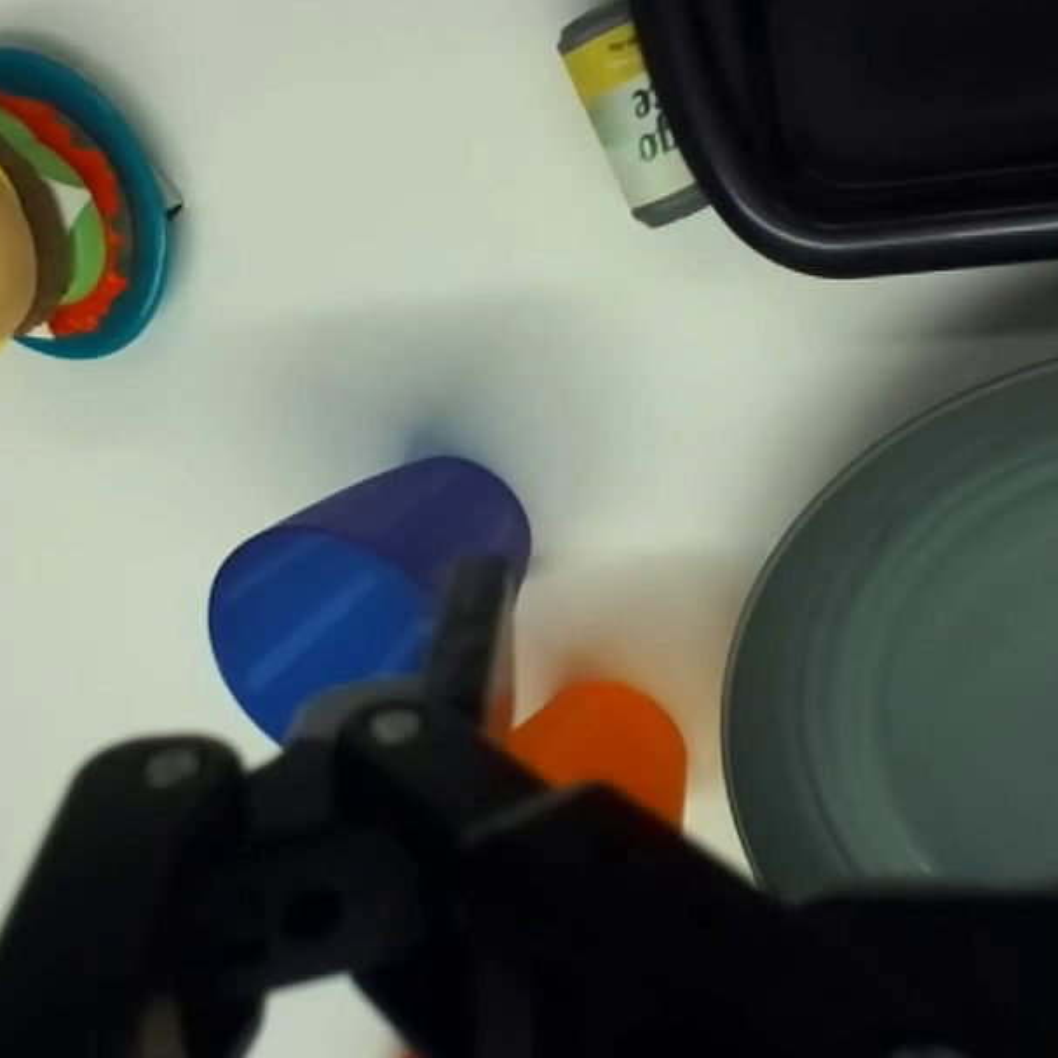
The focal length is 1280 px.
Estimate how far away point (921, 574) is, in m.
0.35
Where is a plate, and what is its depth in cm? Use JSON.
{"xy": [968, 738], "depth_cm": 37.1}
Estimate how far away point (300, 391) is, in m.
0.41
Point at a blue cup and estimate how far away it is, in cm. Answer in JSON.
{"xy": [325, 590], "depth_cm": 33.3}
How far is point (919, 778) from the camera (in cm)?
37.9
